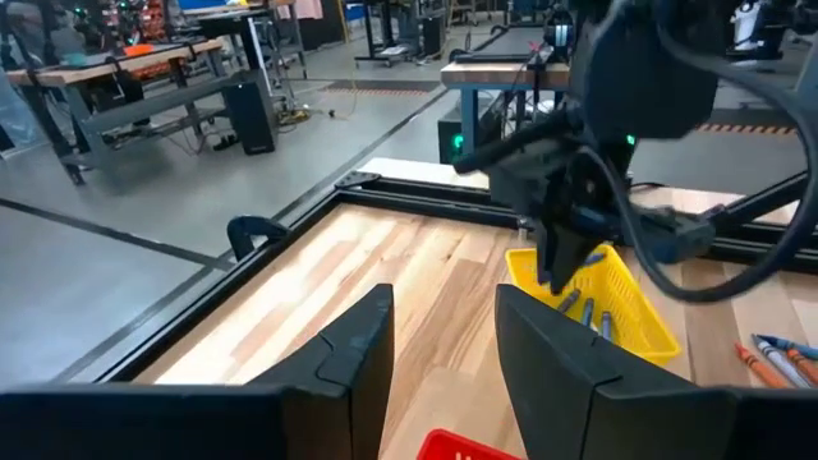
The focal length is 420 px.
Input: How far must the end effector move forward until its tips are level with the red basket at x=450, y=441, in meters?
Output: 0.117 m
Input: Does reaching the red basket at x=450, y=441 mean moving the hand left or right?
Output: right
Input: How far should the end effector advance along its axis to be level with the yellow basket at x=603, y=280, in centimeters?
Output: 30.2 cm
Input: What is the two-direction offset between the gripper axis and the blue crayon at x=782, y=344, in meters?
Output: 0.331 m right and 0.170 m down
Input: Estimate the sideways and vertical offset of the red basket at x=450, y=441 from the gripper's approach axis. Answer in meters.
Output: 0.016 m right and 0.171 m down
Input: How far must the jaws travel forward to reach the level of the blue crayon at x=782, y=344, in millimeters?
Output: 225 mm
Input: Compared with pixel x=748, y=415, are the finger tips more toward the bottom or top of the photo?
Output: top
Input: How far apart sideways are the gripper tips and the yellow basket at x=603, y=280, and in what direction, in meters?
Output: 0.194 m right
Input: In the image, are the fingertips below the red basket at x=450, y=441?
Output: no
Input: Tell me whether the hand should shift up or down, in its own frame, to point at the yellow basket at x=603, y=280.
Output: down
